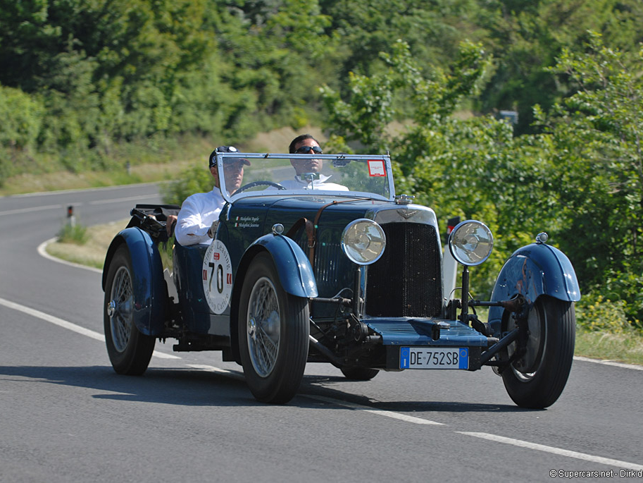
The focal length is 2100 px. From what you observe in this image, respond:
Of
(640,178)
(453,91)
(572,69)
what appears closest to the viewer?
(640,178)

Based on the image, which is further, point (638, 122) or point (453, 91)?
point (453, 91)

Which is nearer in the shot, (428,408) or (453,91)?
(428,408)

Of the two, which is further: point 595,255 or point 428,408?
point 595,255

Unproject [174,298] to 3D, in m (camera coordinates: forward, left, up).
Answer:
(16.54, 1.16, -0.45)

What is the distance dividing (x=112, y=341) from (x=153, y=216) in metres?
1.20

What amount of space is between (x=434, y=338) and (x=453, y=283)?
10.5 metres

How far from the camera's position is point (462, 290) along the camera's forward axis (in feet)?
45.0

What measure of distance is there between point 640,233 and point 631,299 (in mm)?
2147

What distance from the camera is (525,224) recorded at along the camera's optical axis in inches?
1413

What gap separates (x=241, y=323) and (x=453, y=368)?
173cm

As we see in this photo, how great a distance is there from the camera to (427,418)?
12.6 metres

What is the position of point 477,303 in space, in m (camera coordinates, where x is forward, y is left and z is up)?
(13.99, -1.04, -0.41)

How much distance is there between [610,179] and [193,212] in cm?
1694

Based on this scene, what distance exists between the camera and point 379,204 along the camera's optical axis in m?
14.0

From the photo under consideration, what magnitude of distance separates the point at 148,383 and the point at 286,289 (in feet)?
11.0

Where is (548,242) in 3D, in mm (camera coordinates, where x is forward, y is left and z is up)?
(33477, -3634, -22)

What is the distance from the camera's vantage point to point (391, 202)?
14.5 meters

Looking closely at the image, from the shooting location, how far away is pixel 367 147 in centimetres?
4535

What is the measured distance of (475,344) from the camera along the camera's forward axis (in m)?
13.0

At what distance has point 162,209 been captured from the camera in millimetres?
18231

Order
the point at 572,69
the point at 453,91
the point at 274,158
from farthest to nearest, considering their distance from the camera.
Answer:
the point at 453,91 > the point at 572,69 > the point at 274,158

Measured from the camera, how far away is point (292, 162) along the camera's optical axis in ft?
53.5
